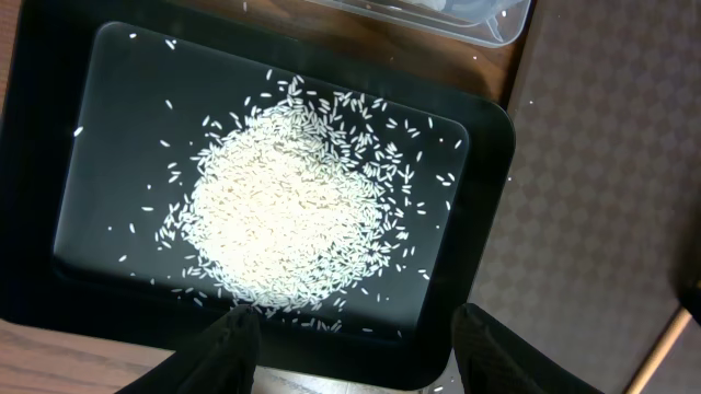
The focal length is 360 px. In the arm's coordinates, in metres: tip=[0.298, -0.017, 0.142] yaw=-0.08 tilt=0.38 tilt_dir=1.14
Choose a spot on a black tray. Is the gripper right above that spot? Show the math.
Black tray: at (55, 299)
Spot straight below the gripper: (321, 225)
Gap right in the image ≈ -0.161 m
Gap up in the image ≈ -0.041 m
Image right, in the arm's axes = (cos(yaw), sin(yaw)) = (cos(-0.08), sin(-0.08)) = (0.997, -0.080)
Image up, in the arm's axes = (-sin(yaw), cos(yaw)) = (0.080, 0.997)
Move = gap right * image right + gap up * image up = -0.161 * (0.997, -0.080) + (-0.041) * (0.080, 0.997) = (-0.164, -0.028) m
Target = tip + move = (0.298, -0.017) + (-0.164, -0.028) = (0.134, -0.045) m
Distance to move = sqrt((-0.164)^2 + (-0.028)^2) = 0.166 m
Lined up (within 0.02 m)? 0.166 >= 0.02, so no
